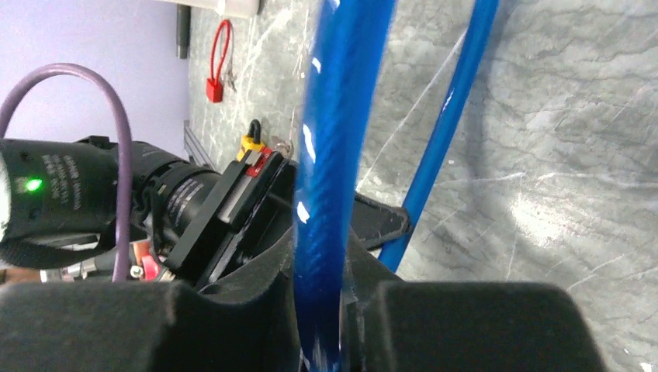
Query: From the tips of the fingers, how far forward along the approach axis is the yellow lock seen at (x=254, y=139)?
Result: 0.25 m
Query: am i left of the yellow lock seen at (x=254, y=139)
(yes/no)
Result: No
